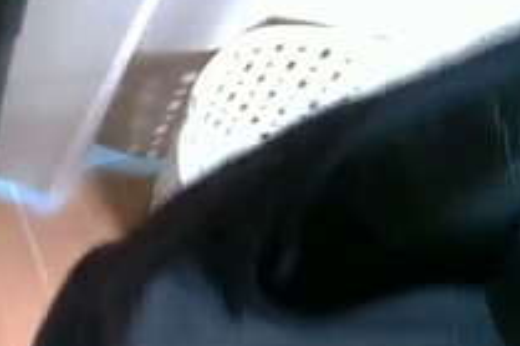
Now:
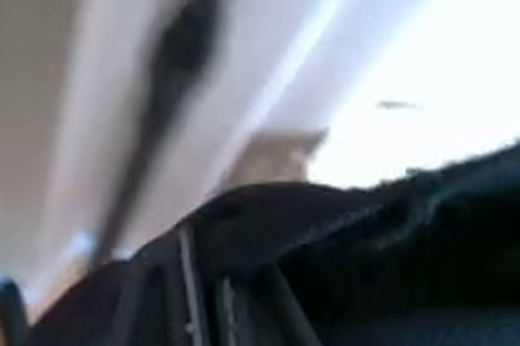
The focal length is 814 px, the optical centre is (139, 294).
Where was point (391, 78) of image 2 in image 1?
out of view
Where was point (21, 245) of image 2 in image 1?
out of view
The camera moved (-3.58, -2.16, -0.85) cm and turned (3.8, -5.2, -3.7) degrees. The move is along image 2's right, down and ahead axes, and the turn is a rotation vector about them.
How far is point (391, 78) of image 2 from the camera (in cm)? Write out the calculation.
Same point in image 1: out of view, so can't triangulate
Depth by eye ≈ 84.9 cm
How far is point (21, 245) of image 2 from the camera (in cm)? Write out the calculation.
Same point in image 1: out of view, so can't triangulate
Depth by eye ≈ 108.1 cm
